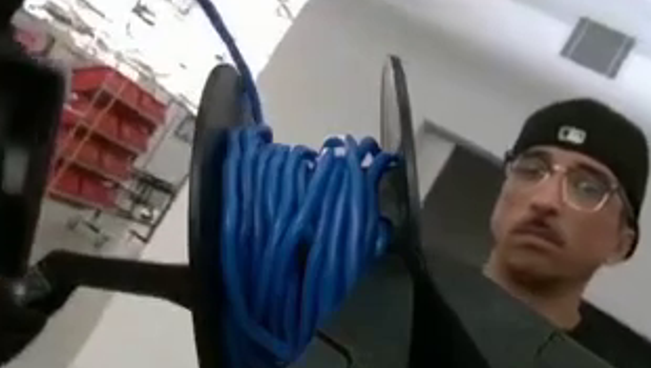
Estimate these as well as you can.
How far from the camera would you say the surface at <561, 15> is in m? Answer: 3.54
Camera distance of the surface at <402, 263> in m? Answer: 0.10
Next, the distance between the surface at <626, 11> and the surface at <561, 15>. (Unit: m) Answer: 0.32
What's the z-distance of the surface at <337, 36> from the camera in m? Answer: 3.84
Give me the direct distance from the surface at <402, 263> to the surface at <337, 36>. (Unit: m) Answer: 3.84
Check: the surface at <106, 356> nearer than 1.9 m to camera? Answer yes or no. Answer: No
